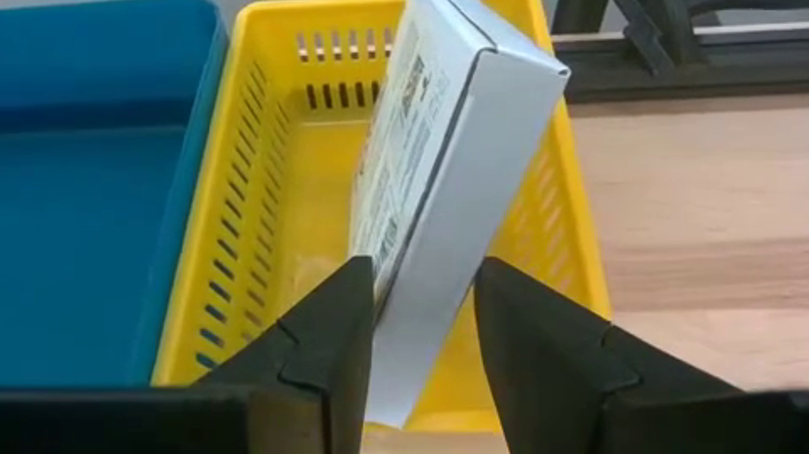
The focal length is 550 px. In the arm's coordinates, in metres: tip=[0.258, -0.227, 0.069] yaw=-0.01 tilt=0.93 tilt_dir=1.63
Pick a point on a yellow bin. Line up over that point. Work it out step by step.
Yellow bin: pixel (306, 63)
Spot straight below the gripper: (426, 274)
Gap right in the picture ≈ -0.042 m
Gap up in the picture ≈ 0.110 m
Picture right, in the arm's axes = (cos(yaw), sin(yaw)) = (cos(-0.01), sin(-0.01)) = (1.000, -0.010)
Picture up, in the arm's axes = (-sin(yaw), cos(yaw)) = (0.010, 1.000)
Move = gap right × picture right + gap up × picture up = -0.042 × (1.000, -0.010) + 0.110 × (0.010, 1.000) = (-0.041, 0.110) m
Goal = tip + move = (0.258, -0.227) + (-0.041, 0.110) = (0.217, -0.117) m
Distance to move = √((-0.041)² + 0.110²) = 0.117 m
Lined up before moving (within 0.02 m)? 0.117 ≥ 0.02, so no
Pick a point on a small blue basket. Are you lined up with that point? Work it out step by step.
Small blue basket: pixel (21, 117)
Spot straight below the gripper: (426, 274)
Gap right in the picture ≈ -0.184 m
Gap up in the picture ≈ 0.117 m
Picture right, in the arm's axes = (cos(yaw), sin(yaw)) = (cos(-0.01), sin(-0.01)) = (1.000, -0.010)
Picture up, in the arm's axes = (-sin(yaw), cos(yaw)) = (0.010, 1.000)
Move = gap right × picture right + gap up × picture up = -0.184 × (1.000, -0.010) + 0.117 × (0.010, 1.000) = (-0.183, 0.119) m
Goal = tip + move = (0.258, -0.227) + (-0.183, 0.119) = (0.075, -0.108) m
Distance to move = √((-0.183)² + 0.119²) = 0.218 m
Lined up (within 0.02 m)? 0.218 ≥ 0.02, so no
